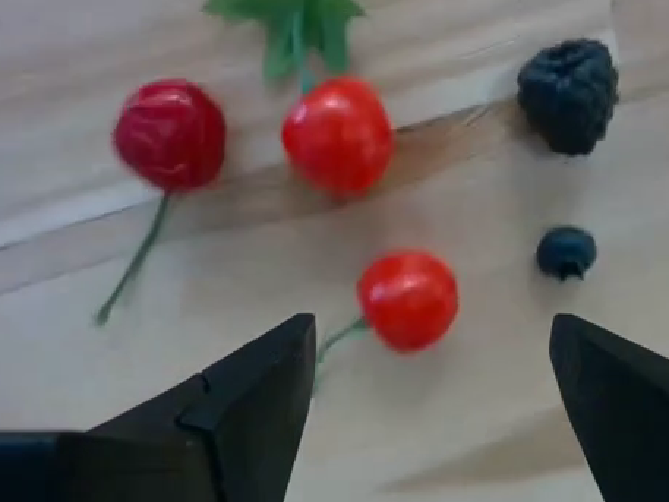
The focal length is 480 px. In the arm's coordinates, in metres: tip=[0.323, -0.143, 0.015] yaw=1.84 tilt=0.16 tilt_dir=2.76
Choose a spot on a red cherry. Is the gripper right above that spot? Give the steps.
Red cherry: at (170, 133)
Where the gripper would land: (438, 325)
Offset right in the image: about -0.060 m
Offset up in the image: about 0.047 m
Image right, in the arm's axes = (cos(yaw), sin(yaw)) = (cos(1.84), sin(1.84)) = (-0.266, 0.964)
Image up, in the arm's axes = (-sin(yaw), cos(yaw)) = (-0.964, -0.266)
Move = offset right * image right + offset up * image up = -0.060 * (-0.266, 0.964) + 0.047 * (-0.964, -0.266) = (-0.029, -0.070) m
Target = tip + move = (0.323, -0.143) + (-0.029, -0.070) = (0.294, -0.213) m
Distance to move = sqrt((-0.029)^2 + (-0.070)^2) = 0.076 m
Lined up (within 0.02 m)? 0.076 >= 0.02, so no
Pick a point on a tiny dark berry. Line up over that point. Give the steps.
Tiny dark berry: at (567, 252)
Where the gripper would land: (438, 325)
Offset right in the image: about 0.035 m
Offset up in the image: about 0.016 m
Image right, in the arm's axes = (cos(yaw), sin(yaw)) = (cos(1.84), sin(1.84)) = (-0.266, 0.964)
Image up, in the arm's axes = (-sin(yaw), cos(yaw)) = (-0.964, -0.266)
Move = offset right * image right + offset up * image up = 0.035 * (-0.266, 0.964) + 0.016 * (-0.964, -0.266) = (-0.025, 0.029) m
Target = tip + move = (0.323, -0.143) + (-0.025, 0.029) = (0.298, -0.114) m
Distance to move = sqrt((-0.025)^2 + 0.029^2) = 0.038 m
Lined up to begin with (within 0.02 m)? 0.038 >= 0.02, so no
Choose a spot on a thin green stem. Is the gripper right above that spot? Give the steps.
Thin green stem: at (101, 316)
Where the gripper would land: (438, 325)
Offset right in the image: about -0.091 m
Offset up in the image: about -0.002 m
Image right, in the arm's axes = (cos(yaw), sin(yaw)) = (cos(1.84), sin(1.84)) = (-0.266, 0.964)
Image up, in the arm's axes = (-sin(yaw), cos(yaw)) = (-0.964, -0.266)
Move = offset right * image right + offset up * image up = -0.091 * (-0.266, 0.964) + (-0.002) * (-0.964, -0.266) = (0.026, -0.087) m
Target = tip + move = (0.323, -0.143) + (0.026, -0.087) = (0.349, -0.230) m
Distance to move = sqrt(0.026^2 + (-0.087)^2) = 0.091 m
Lined up (within 0.02 m)? 0.091 >= 0.02, so no
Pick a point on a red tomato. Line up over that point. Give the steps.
Red tomato: at (335, 126)
Where the gripper would land: (438, 325)
Offset right in the image: about -0.024 m
Offset up in the image: about 0.048 m
Image right, in the arm's axes = (cos(yaw), sin(yaw)) = (cos(1.84), sin(1.84)) = (-0.266, 0.964)
Image up, in the arm's axes = (-sin(yaw), cos(yaw)) = (-0.964, -0.266)
Move = offset right * image right + offset up * image up = -0.024 * (-0.266, 0.964) + 0.048 * (-0.964, -0.266) = (-0.040, -0.036) m
Target = tip + move = (0.323, -0.143) + (-0.040, -0.036) = (0.283, -0.179) m
Distance to move = sqrt((-0.040)^2 + (-0.036)^2) = 0.054 m
Lined up to begin with (within 0.02 m)? 0.054 >= 0.02, so no
